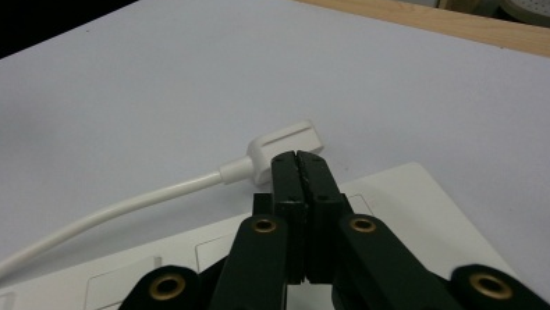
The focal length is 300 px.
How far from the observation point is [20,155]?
0.678 feet

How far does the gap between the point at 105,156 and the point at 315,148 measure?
0.142 meters

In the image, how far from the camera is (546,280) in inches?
4.87

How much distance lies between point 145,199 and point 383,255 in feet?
0.374

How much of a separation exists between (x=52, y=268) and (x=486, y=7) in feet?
6.416

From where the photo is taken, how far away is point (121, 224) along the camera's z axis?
0.160 m

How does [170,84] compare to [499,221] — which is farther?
[170,84]

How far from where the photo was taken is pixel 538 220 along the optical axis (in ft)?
0.462

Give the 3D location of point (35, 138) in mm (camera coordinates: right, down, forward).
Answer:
(-177, -12, 218)

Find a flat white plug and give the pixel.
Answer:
(286, 149)

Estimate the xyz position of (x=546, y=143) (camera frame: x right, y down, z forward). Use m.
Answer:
(0.152, -0.006, 0.171)

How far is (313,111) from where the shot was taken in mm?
208

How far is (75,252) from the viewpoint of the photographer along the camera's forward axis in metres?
0.151

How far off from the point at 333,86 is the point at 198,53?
0.441 feet

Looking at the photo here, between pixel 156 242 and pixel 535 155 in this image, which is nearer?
pixel 156 242

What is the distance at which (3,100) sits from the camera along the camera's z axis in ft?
0.847

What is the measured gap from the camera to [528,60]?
0.223 meters
